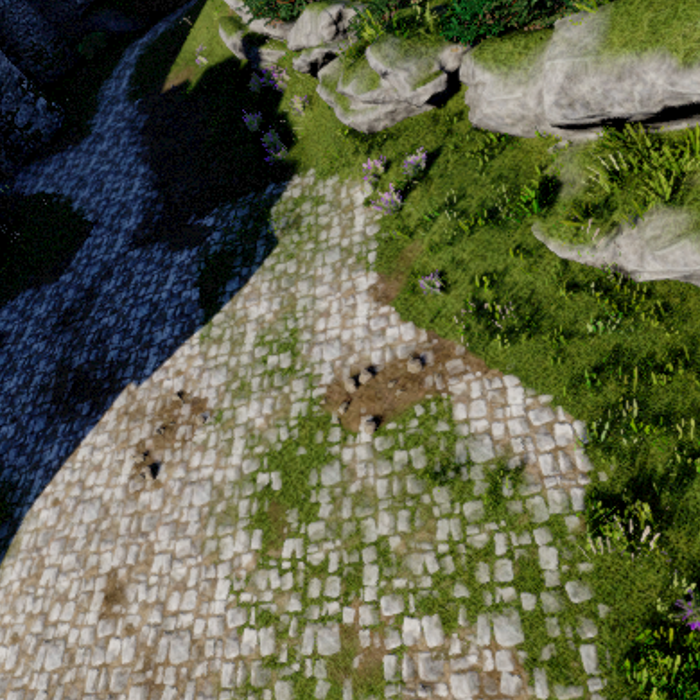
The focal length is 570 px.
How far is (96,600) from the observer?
10.9 m

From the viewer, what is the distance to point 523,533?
884 centimetres

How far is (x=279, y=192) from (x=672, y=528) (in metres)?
12.3

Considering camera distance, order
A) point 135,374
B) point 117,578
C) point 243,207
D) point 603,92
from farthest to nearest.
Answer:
1. point 243,207
2. point 135,374
3. point 117,578
4. point 603,92

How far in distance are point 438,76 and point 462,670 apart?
1194cm

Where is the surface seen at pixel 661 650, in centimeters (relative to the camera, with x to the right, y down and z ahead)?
(403, 390, 753)

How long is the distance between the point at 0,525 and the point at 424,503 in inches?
404

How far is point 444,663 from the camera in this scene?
8.27 m

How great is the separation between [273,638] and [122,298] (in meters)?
10.6

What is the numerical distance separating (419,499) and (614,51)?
7.97 metres

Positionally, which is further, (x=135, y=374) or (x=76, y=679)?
(x=135, y=374)

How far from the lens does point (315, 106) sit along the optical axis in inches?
686

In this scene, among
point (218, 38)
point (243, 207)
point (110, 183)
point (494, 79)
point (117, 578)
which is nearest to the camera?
point (117, 578)

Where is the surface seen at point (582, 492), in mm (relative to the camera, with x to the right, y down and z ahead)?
(3566, 2195, 8913)

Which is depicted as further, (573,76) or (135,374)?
(135,374)

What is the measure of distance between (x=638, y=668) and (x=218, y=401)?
890 centimetres

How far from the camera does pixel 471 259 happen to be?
459 inches

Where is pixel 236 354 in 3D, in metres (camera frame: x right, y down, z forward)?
(-2.64, 0.10, 13.18)

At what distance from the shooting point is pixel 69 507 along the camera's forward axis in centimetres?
1253

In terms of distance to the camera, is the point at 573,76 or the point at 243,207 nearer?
the point at 573,76

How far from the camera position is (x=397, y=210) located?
44.6 feet

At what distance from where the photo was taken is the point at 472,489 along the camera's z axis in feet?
31.2

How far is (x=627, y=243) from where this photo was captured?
406 inches
